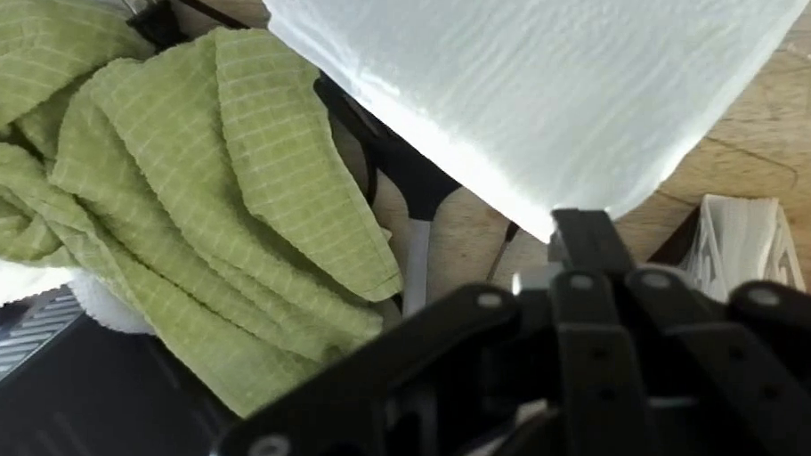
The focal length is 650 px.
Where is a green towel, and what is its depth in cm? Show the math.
Location: (148, 169)
Edges: (88, 270), (240, 31)
Size in the image = √((240 - 88)² + (270 - 31)²) = 283 px
Actual size ≈ 15.8 cm
Distance from the camera = focal length × actual size / size in the image = 650 × 15.8 / 283 = 36.3 cm
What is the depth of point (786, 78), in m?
0.325
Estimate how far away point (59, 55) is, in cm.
37.0
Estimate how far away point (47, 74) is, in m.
0.366
